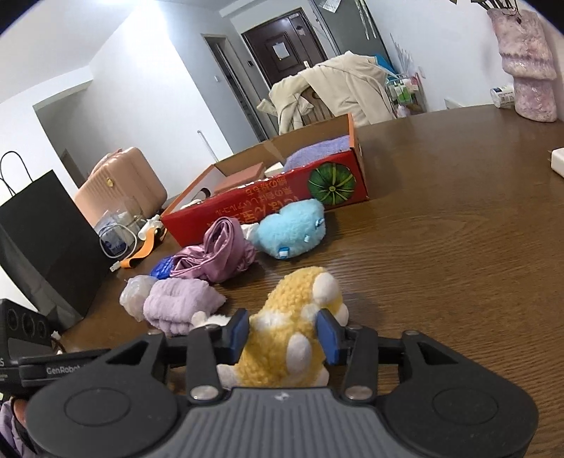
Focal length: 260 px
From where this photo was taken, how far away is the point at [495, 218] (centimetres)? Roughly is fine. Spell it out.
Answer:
Nineteen centimetres
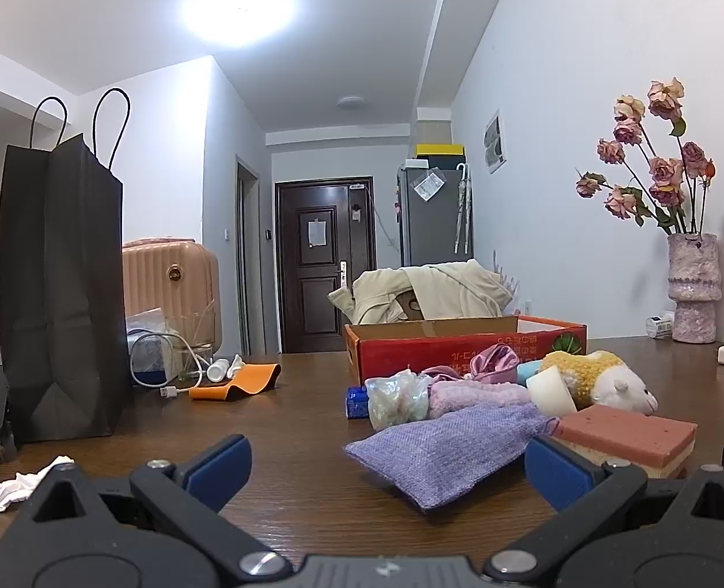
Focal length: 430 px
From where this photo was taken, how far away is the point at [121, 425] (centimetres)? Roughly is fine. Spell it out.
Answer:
Forty-two centimetres
